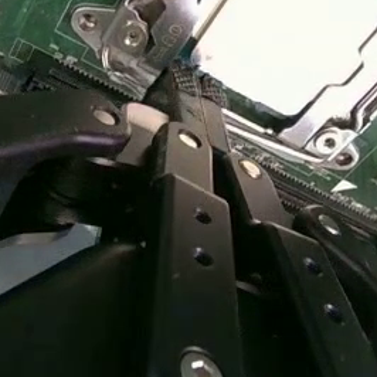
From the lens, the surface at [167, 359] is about 6 centimeters away.
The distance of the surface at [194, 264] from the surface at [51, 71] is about 10 centimeters.
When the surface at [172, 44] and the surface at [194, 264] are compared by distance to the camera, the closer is the surface at [194, 264].
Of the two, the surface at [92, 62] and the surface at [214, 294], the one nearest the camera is the surface at [214, 294].
